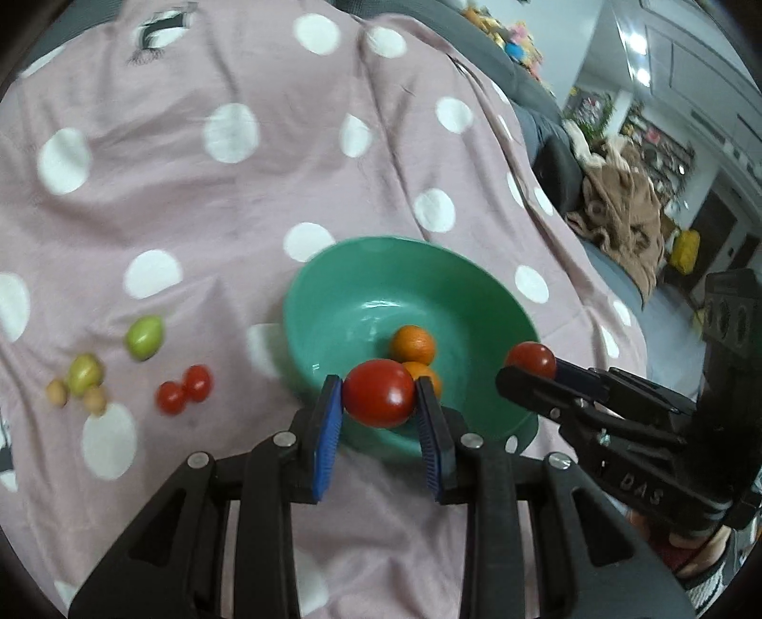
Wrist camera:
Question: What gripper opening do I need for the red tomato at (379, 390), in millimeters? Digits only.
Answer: 28

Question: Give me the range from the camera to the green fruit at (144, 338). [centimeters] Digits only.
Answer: 19.4

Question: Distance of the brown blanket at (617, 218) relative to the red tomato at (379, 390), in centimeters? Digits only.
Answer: 114.1

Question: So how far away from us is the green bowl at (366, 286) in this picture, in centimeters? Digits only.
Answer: 29.3

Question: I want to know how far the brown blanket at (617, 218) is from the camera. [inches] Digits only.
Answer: 30.0

